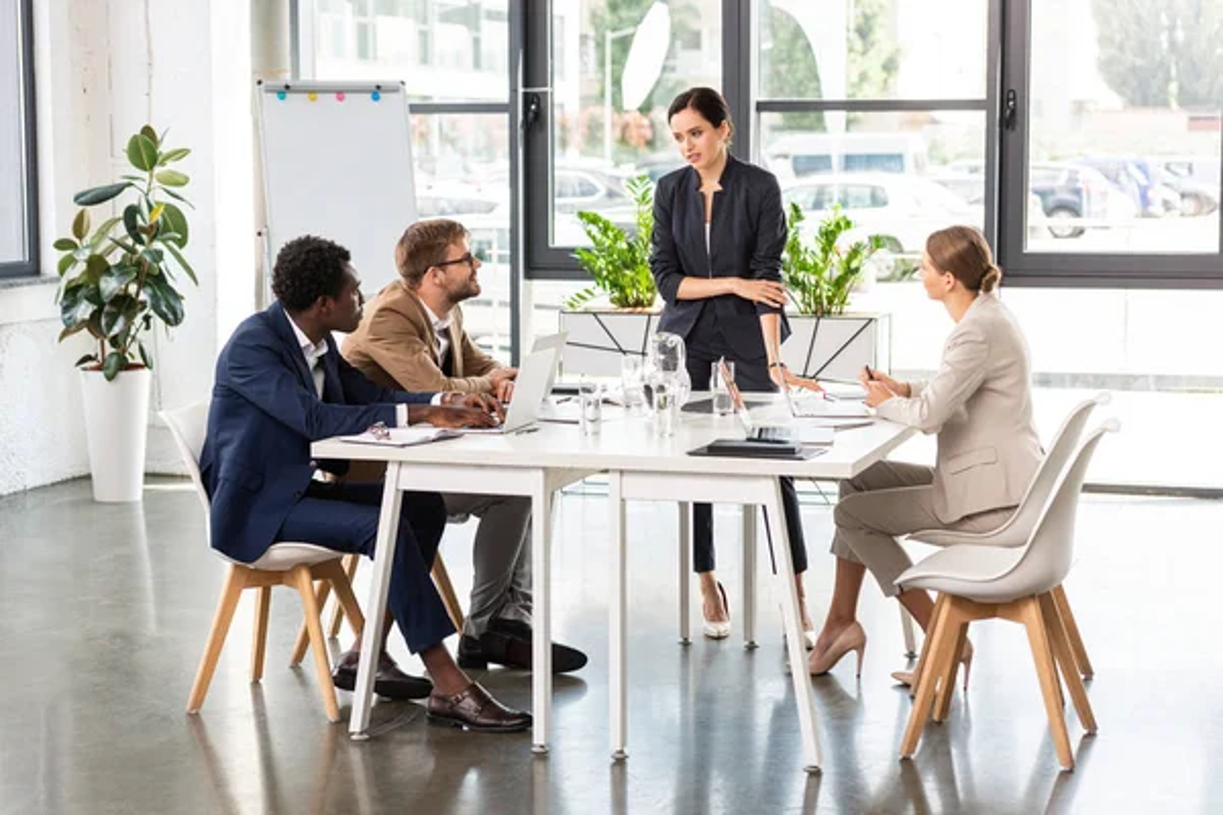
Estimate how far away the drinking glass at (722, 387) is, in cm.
498.0
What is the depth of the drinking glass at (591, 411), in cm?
468.8
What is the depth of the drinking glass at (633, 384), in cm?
510.5
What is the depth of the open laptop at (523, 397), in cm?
465.2
